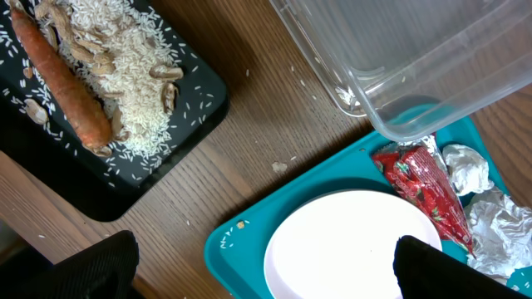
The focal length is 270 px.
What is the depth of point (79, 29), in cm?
22.6
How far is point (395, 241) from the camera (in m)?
0.29
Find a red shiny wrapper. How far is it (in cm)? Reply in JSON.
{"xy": [405, 162], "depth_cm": 24.0}
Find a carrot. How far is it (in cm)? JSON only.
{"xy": [80, 106], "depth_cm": 22.9}
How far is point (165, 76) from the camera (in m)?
0.24
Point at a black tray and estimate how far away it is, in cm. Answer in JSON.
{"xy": [52, 156], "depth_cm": 26.4}
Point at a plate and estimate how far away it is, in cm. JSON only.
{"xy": [331, 246], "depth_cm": 29.8}
